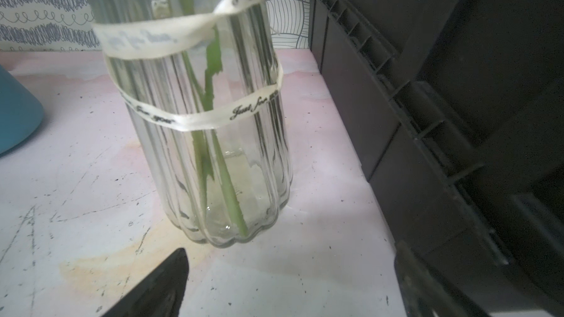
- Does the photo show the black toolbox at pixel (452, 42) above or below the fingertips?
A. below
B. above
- B
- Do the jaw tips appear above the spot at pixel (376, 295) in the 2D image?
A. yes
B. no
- A
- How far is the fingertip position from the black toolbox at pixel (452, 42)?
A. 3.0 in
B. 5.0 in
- B
